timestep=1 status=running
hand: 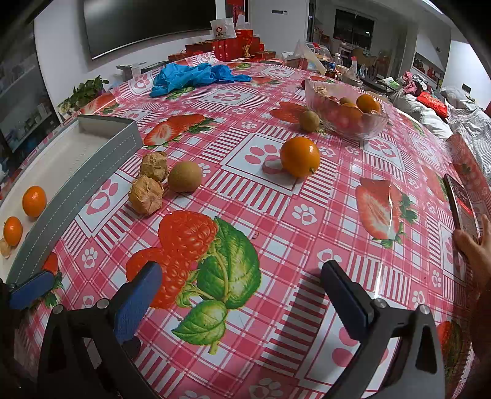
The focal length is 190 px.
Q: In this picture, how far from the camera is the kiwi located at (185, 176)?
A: 13.6 cm
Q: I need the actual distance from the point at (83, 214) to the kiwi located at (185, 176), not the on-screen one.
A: 11.5 cm
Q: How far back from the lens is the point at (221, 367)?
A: 7.8 cm
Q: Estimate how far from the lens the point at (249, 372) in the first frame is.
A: 7.6 cm
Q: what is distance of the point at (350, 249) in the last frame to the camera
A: 11.8 cm
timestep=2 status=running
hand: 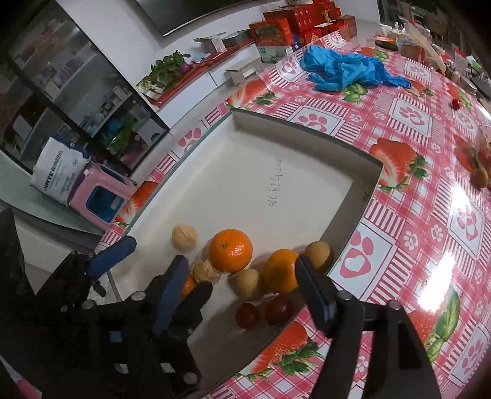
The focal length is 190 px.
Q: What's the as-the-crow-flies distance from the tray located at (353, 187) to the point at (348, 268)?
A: 8.0 cm
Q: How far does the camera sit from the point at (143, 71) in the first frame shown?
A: 129.9 cm
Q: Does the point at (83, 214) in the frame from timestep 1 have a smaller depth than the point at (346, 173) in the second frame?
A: yes
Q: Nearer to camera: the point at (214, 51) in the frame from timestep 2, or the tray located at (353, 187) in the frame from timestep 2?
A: the tray located at (353, 187) in the frame from timestep 2
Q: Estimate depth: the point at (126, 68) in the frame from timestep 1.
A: 112.3 cm
